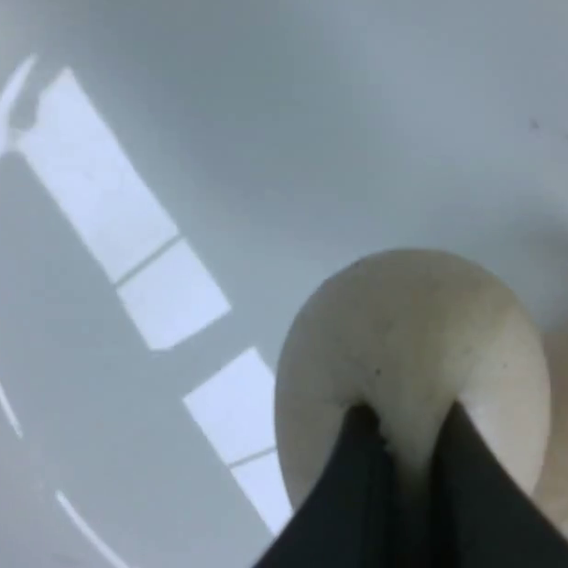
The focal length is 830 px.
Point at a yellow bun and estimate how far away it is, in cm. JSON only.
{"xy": [411, 335], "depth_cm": 11.7}
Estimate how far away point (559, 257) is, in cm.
19.0
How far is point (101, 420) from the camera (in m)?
0.235
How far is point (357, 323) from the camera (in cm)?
12.3
